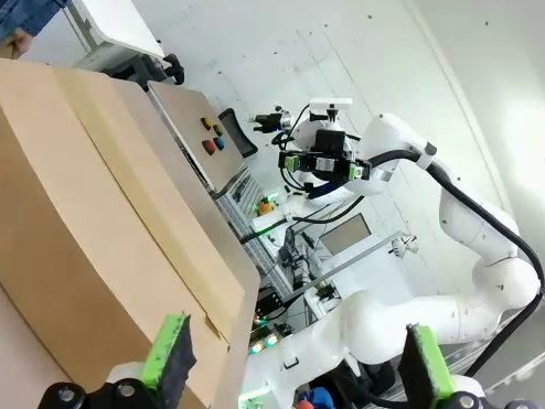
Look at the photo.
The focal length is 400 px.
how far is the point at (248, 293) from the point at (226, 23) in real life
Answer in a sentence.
The distance separating the point at (226, 23) and the point at (248, 293) is roughly 338.5 cm.
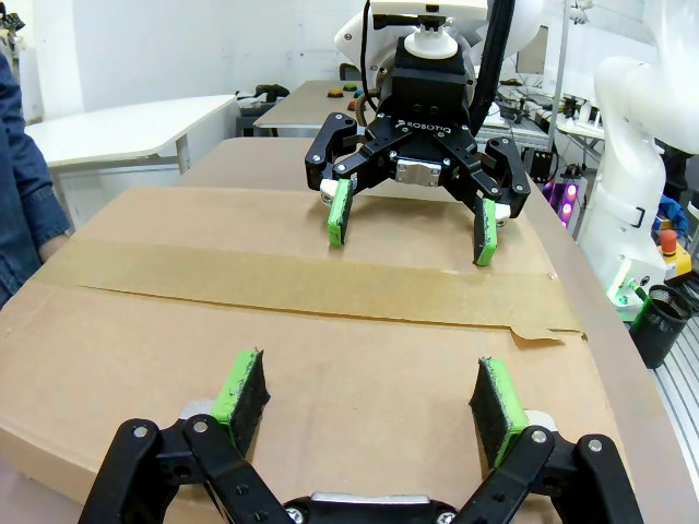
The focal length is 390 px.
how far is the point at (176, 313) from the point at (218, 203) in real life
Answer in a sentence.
The distance separating the point at (218, 203) and the point at (176, 313) is roughly 12.7 cm.
